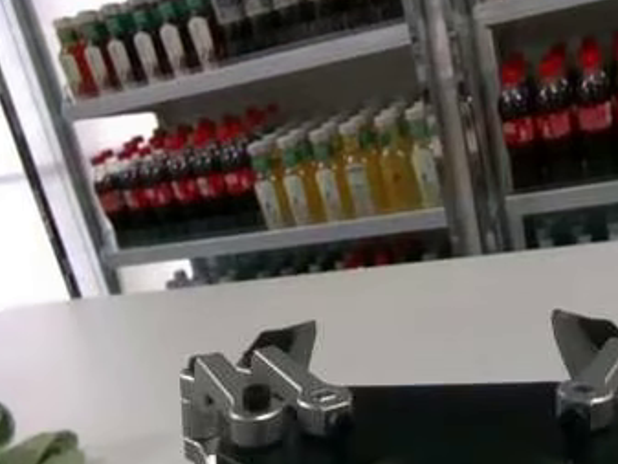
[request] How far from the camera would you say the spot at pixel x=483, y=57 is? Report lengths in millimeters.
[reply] 1086 mm
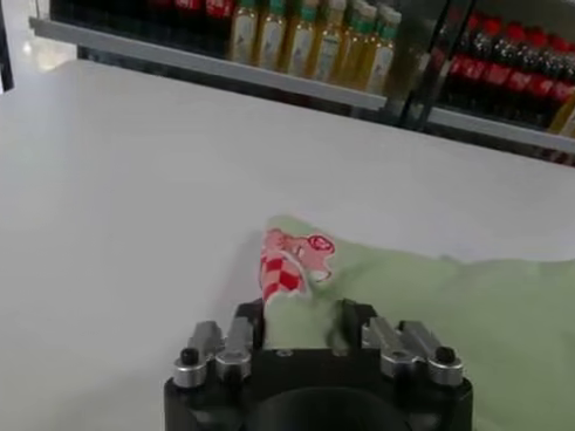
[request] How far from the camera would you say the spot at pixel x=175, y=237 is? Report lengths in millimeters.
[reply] 278 mm
